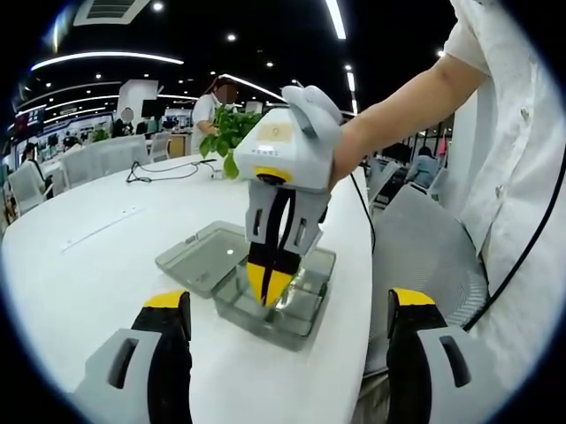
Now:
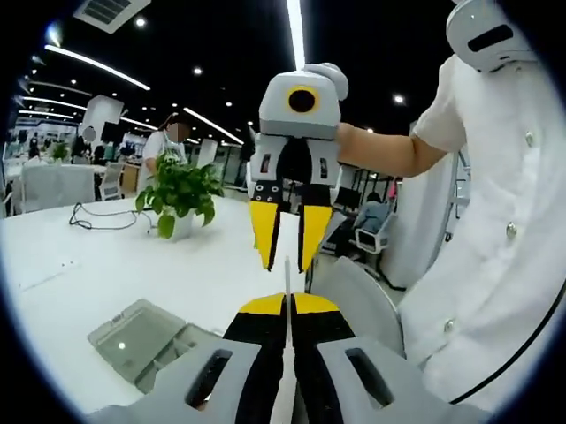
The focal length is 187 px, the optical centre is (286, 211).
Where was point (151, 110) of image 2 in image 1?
[189, 82]
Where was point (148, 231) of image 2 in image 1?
[212, 176]
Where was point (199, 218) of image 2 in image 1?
hidden
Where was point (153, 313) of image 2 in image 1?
[231, 231]
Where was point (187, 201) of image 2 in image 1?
hidden
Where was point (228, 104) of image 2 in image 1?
[269, 65]
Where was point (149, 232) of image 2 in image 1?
[213, 176]
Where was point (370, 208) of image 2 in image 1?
[421, 162]
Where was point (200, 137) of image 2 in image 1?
[243, 100]
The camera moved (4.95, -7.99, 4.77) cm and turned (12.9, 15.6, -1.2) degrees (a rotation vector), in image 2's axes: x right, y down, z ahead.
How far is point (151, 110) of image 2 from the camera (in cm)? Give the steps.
Same point in image 1: (189, 82)
Lens distortion: too large to triangulate
Depth by eye ≈ 385.7 cm
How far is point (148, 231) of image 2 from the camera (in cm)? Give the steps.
Same point in image 1: (212, 176)
Lens distortion: too large to triangulate
Depth by eye ≈ 58.2 cm
